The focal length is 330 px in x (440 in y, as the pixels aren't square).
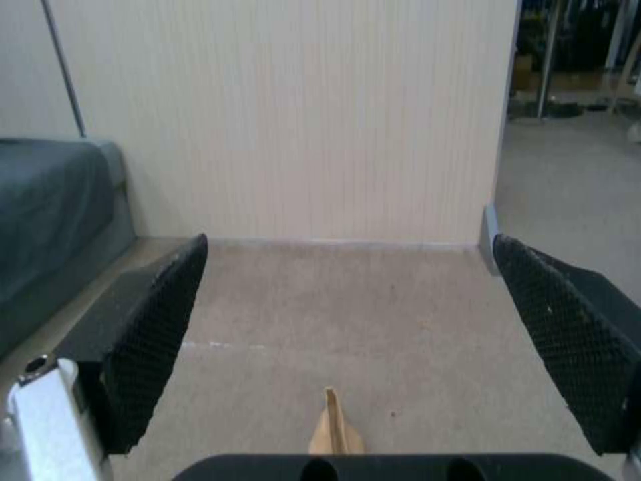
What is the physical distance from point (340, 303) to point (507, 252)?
78.9cm

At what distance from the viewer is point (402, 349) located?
75.1 centimetres

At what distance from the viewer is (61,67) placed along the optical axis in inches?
40.36

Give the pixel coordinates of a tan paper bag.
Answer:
(334, 427)

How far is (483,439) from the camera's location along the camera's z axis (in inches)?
22.54

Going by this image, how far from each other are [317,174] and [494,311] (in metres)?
0.588

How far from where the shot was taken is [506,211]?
1246 mm

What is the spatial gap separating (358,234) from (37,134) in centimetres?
114.1

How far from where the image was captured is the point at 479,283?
929 millimetres

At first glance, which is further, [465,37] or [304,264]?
[304,264]

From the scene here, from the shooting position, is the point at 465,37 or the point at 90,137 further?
the point at 90,137

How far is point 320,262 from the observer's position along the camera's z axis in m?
1.046

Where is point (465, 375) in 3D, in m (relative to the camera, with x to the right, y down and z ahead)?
(0.306, 0.212, 0.683)

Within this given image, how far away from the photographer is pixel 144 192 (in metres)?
1.166

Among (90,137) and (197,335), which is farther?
(90,137)

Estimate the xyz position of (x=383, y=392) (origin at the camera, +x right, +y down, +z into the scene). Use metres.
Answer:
(0.128, 0.230, 0.664)

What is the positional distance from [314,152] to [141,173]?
622mm

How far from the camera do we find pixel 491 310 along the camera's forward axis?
83.4cm
